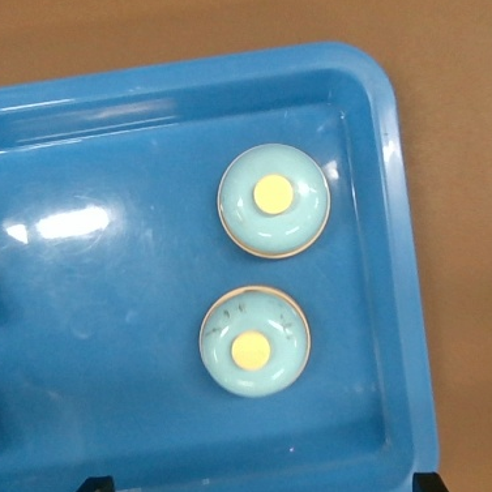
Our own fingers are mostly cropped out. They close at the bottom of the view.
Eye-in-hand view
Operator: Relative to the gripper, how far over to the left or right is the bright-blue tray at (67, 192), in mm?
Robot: Something like 124 millimeters left.
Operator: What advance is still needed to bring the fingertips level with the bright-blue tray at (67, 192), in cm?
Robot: Looks like 14.7 centimeters.
